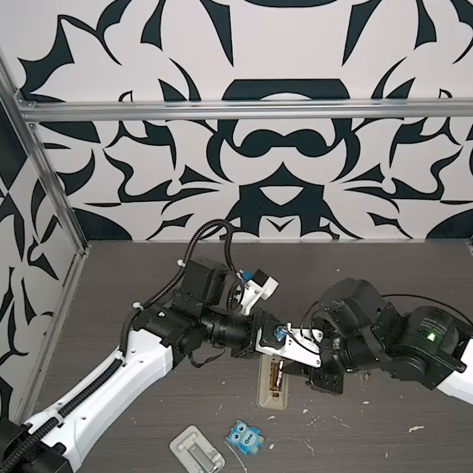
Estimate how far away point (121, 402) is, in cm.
49.9
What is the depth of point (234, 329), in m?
0.657
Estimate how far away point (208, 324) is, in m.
0.642
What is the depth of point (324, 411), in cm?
90.7
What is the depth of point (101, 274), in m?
1.194
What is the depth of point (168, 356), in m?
0.551
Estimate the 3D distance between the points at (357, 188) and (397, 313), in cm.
69.8
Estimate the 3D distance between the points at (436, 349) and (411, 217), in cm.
85.2
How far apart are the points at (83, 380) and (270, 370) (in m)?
0.291
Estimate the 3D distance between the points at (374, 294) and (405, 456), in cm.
51.1
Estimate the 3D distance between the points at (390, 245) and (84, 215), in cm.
89.6
